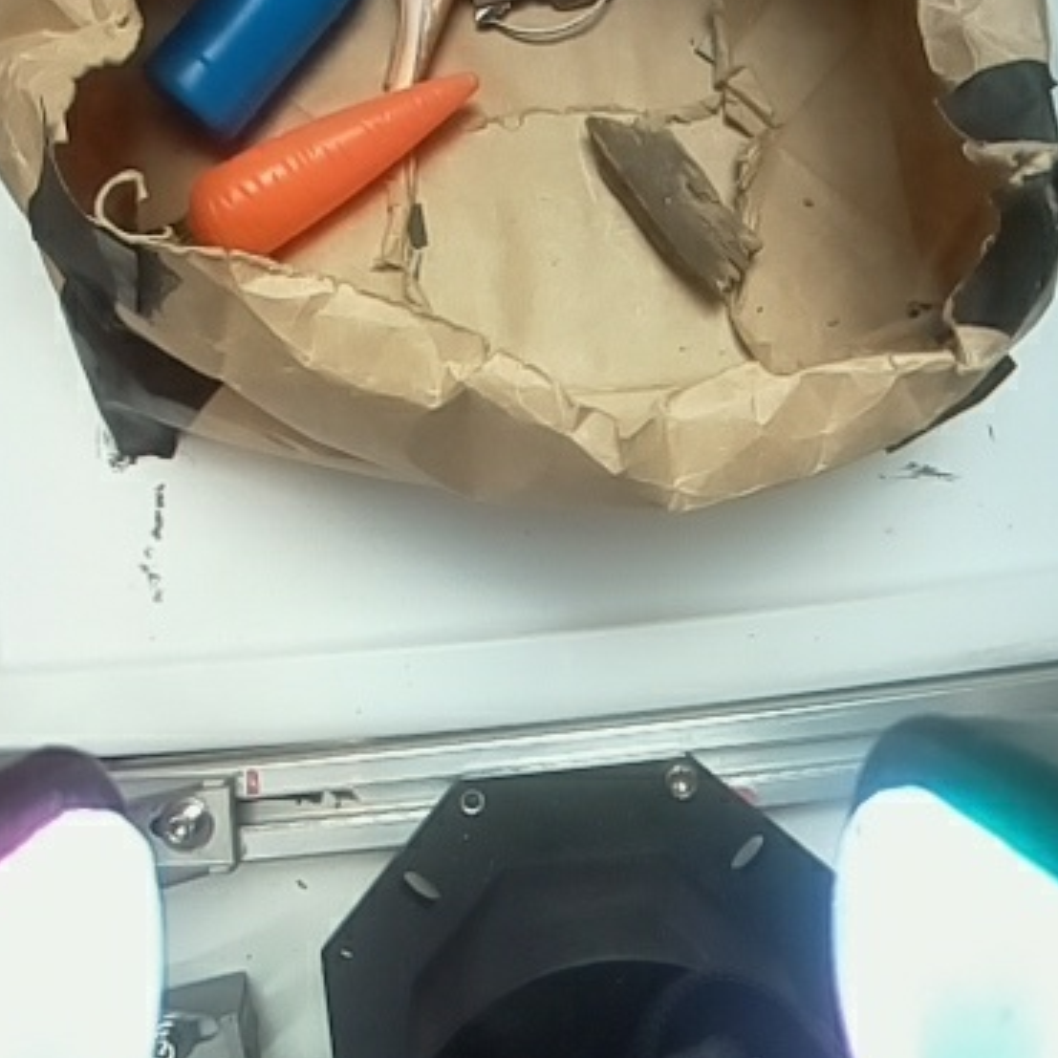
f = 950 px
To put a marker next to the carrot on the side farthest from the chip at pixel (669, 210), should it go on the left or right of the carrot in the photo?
left

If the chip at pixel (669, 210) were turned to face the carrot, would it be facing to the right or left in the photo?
left

